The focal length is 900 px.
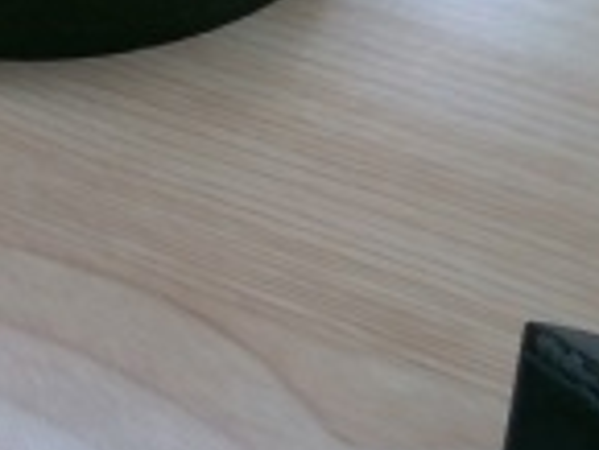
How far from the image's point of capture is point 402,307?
0.144 meters

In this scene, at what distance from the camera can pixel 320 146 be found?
0.161 m

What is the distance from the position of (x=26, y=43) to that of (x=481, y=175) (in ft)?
0.265

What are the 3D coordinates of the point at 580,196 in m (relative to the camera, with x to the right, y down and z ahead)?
(0.044, -0.004, 0.163)

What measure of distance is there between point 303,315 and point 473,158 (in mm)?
44

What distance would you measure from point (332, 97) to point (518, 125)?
1.25 inches

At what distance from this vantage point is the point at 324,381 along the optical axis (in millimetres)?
135

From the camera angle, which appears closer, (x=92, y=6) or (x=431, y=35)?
(x=92, y=6)

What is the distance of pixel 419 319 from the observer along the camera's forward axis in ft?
0.472

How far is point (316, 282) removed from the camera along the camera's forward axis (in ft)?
0.473

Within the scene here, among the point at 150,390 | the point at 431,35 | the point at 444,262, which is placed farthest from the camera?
the point at 431,35

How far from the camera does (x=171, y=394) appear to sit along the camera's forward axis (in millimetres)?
129

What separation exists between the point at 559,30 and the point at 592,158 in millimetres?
30

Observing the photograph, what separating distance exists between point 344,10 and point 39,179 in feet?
0.225

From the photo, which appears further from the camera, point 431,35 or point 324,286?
point 431,35

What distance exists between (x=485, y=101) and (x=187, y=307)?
0.068 meters

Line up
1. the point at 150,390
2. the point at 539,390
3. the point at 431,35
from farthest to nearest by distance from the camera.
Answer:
the point at 431,35
the point at 150,390
the point at 539,390

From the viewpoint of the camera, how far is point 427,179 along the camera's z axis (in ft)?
0.525

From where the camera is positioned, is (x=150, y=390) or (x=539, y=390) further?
(x=150, y=390)

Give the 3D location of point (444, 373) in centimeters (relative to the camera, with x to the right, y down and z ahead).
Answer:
(2.0, 2.2, 13.9)

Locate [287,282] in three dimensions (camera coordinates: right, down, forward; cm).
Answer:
(-0.2, 0.9, 14.3)

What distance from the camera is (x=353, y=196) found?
0.155m

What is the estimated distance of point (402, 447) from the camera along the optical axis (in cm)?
13.1
